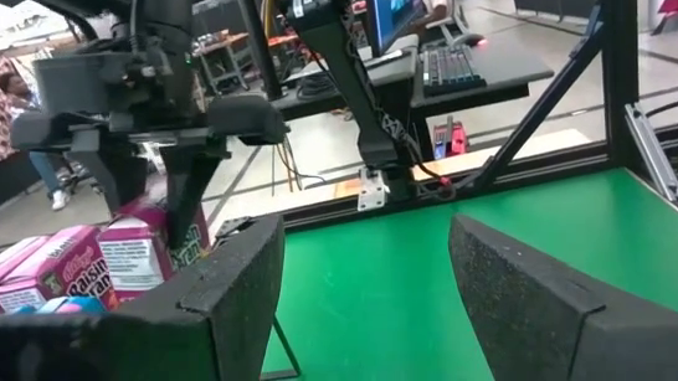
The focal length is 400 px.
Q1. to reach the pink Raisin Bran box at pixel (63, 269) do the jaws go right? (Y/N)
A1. N

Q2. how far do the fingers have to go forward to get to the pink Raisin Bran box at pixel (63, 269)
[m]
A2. 0.155

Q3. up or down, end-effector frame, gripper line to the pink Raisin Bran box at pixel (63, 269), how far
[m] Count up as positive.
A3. -0.123

